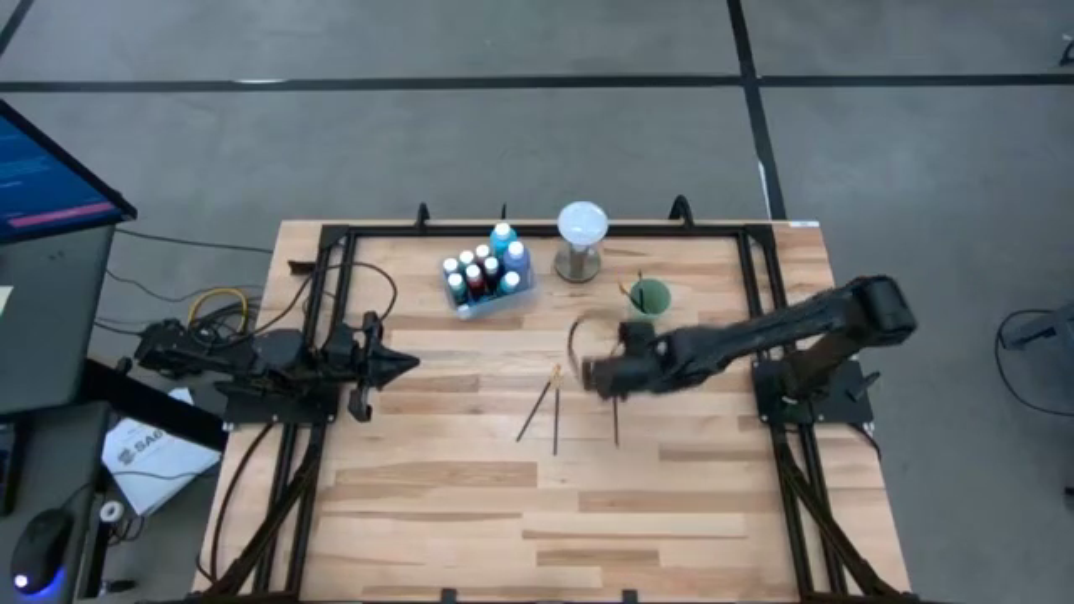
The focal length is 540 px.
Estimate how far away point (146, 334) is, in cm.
93.6
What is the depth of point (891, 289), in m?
0.673
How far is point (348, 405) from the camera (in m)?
0.796
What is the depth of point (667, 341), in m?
0.733
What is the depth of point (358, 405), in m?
0.794
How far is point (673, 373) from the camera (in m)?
0.716
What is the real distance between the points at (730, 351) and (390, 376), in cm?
52.2
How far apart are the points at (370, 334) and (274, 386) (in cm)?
18.5
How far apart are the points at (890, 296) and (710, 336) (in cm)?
22.3
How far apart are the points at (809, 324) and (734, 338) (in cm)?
9.0
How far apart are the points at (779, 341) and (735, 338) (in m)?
0.052
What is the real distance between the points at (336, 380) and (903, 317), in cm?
79.9
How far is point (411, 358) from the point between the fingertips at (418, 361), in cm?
1.2
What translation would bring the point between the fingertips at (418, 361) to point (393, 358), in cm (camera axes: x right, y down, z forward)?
-4.0, -0.6, -0.3
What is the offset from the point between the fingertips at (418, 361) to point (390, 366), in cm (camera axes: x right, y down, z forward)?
-4.2, 0.6, -1.7
